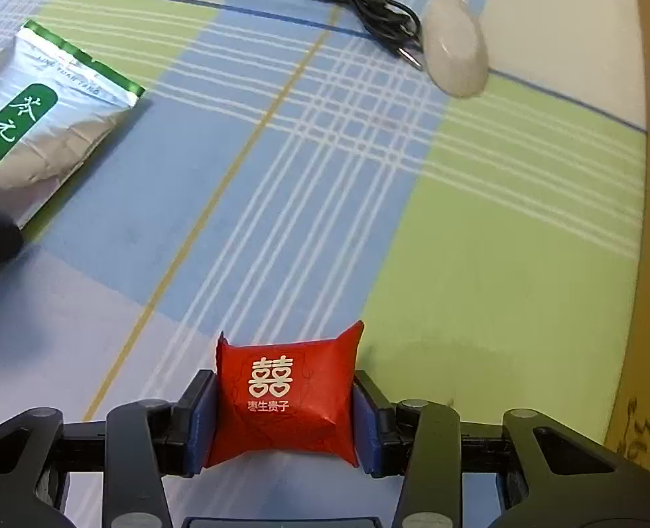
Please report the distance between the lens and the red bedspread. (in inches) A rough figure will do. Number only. Red bedspread not found.
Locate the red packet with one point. x=282, y=400
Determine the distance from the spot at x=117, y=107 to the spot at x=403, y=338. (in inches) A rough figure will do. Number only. 6
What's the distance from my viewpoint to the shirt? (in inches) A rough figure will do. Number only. No shirt in this image.
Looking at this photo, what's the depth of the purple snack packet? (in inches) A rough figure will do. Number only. Not in this picture.
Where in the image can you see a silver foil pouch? x=36, y=136
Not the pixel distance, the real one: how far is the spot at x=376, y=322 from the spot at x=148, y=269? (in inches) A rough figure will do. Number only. 4
